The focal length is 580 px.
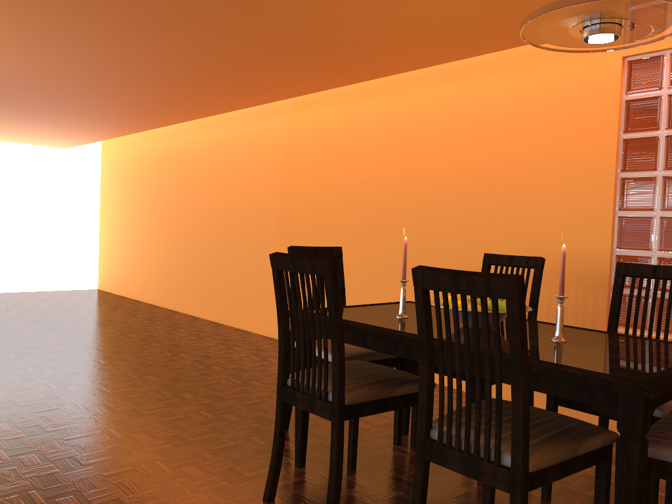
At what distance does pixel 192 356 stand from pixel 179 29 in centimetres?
214

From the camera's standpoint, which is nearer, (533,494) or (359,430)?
(533,494)

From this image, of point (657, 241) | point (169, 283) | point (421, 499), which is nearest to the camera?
point (421, 499)

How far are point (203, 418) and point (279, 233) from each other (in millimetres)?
2122

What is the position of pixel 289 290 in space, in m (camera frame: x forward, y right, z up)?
(1.79, -0.14, -0.12)

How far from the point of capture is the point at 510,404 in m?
1.61

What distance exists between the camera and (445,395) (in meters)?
3.17

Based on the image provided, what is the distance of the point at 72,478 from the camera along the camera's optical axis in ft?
6.46

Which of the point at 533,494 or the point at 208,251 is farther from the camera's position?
the point at 208,251

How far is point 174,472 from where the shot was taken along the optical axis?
205cm

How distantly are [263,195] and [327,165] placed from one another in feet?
2.63

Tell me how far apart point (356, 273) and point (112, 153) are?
4.43m

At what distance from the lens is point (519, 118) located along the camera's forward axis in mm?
3022

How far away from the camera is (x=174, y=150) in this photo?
19.2 feet

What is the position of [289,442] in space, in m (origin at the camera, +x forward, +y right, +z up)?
(2.38, -0.19, -0.78)

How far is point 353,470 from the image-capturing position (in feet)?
7.00

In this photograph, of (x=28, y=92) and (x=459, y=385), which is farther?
(x=28, y=92)

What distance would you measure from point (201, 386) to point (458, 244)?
1623mm

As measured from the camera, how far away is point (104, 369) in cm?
343

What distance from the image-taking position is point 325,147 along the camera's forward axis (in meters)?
4.15

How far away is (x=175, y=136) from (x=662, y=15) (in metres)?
5.00

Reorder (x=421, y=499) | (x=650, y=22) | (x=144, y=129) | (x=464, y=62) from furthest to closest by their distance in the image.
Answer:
1. (x=144, y=129)
2. (x=464, y=62)
3. (x=650, y=22)
4. (x=421, y=499)

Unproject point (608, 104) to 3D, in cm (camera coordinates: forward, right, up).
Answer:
(269, 126, 68)
